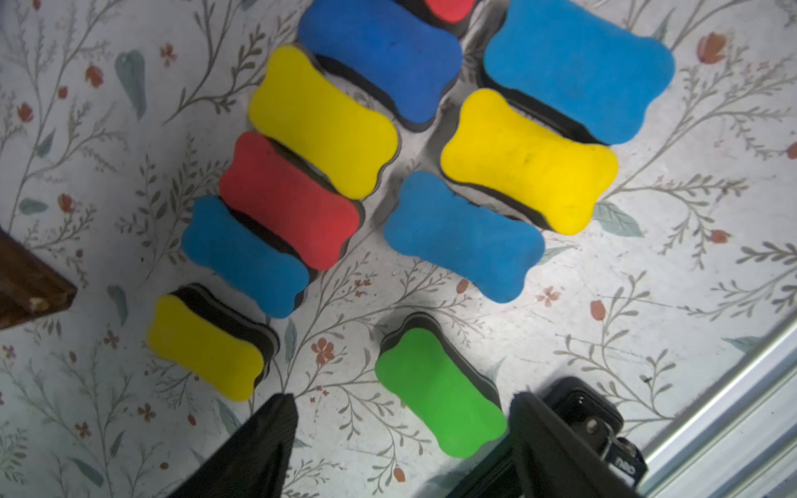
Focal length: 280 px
> To center the gripper on the green eraser near x=421, y=369, go left or right? Return JSON.
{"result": "right"}
> is the red eraser near x=311, y=216 left of the jaws
Return JSON.
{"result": true}
> For the TCP to reach the yellow eraser near x=504, y=154, what translation is needed in the TCP frame, in metres? Return JSON. Count right and up and forward as positive.
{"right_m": 0.045, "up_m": 0.068, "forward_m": 0.060}
> where's the blue eraser near x=455, y=234 from the tool tip, lateral vertical and depth
Give it in metres. Return JSON. Positive means right and up and forward.
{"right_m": 0.026, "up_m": 0.035, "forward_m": 0.055}
